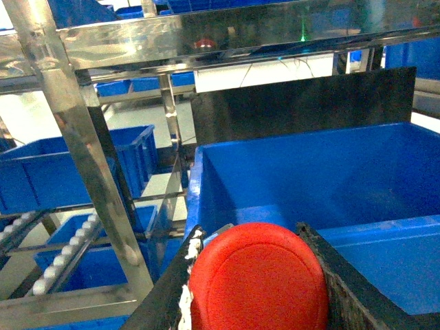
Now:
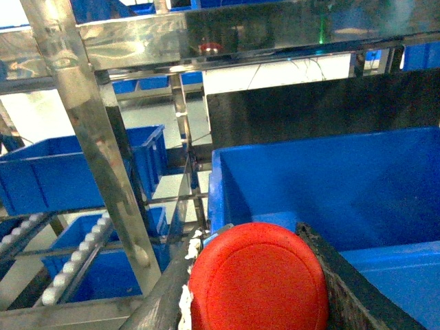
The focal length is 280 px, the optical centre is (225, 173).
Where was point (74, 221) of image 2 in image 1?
[67, 220]
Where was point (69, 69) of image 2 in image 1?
[54, 71]
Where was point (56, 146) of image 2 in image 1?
[46, 146]
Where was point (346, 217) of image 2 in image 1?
[325, 209]
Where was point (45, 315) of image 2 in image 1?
[35, 304]
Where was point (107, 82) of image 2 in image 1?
[90, 83]
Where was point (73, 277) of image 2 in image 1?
[64, 269]
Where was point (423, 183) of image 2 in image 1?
[398, 176]
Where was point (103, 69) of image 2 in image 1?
[82, 69]
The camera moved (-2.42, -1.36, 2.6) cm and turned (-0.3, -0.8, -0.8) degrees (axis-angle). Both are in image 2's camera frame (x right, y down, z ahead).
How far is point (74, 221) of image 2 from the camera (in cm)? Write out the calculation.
In image 1: (67, 220)
Lens distortion: small
Without the rotation = (67, 220) rotated by (0.3, 0.8, 0.8) degrees = (72, 216)
Parallax in y = 216 - 221 = -5 px, too small to triangulate
Estimated depth: about 106.9 cm
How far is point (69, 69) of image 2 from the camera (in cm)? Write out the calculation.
In image 1: (54, 71)
Lens distortion: small
Without the rotation = (54, 71) rotated by (0.3, 0.8, 0.8) degrees = (60, 68)
Parallax in x = 60 - 69 = -9 px, too small to triangulate
Estimated depth: about 23.2 cm
